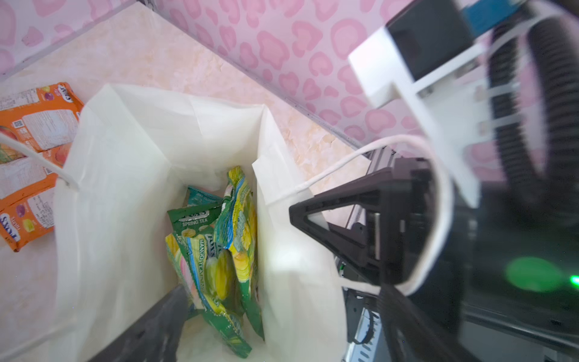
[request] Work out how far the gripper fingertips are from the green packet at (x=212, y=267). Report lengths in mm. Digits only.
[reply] 150
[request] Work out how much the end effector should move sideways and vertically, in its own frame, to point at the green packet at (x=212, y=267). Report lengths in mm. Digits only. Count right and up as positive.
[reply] -76, -89
